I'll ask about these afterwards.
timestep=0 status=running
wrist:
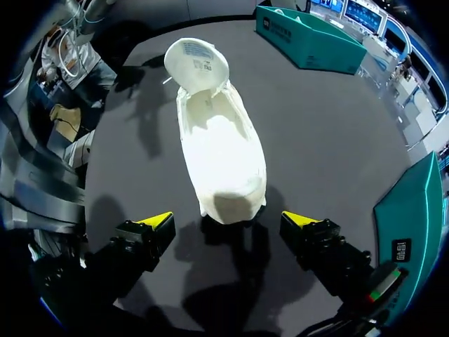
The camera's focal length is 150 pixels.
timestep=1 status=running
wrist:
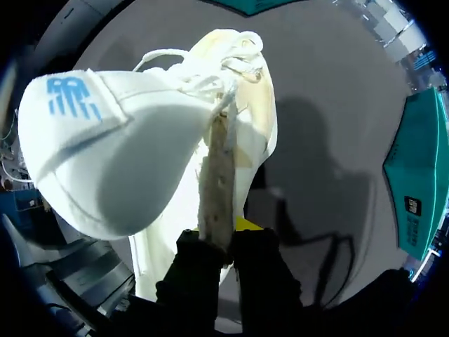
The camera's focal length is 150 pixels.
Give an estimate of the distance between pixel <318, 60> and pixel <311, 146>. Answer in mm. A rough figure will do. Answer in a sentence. The estimated distance from pixel <311, 146> to pixel <318, 60> is 165 millimetres.
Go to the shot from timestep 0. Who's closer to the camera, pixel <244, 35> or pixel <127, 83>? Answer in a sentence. Checking pixel <244, 35> against pixel <127, 83>, the one with less depth is pixel <127, 83>.
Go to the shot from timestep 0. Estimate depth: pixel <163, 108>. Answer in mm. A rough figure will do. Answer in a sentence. The distance between the lens and pixel <163, 108> is 293 millimetres.
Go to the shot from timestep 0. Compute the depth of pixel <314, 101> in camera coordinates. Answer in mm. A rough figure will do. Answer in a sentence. The estimated depth of pixel <314, 101> from the camera is 280 millimetres.
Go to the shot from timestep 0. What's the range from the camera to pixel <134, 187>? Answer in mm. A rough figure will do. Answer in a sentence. Along the camera's viewing axis, pixel <134, 187> is 227 millimetres out.
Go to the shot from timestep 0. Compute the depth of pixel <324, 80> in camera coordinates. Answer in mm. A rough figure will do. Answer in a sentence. The picture puts pixel <324, 80> at a depth of 316 millimetres.
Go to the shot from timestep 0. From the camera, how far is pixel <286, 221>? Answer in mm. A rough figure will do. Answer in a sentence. Measured from the camera, pixel <286, 221> is 97 millimetres away.
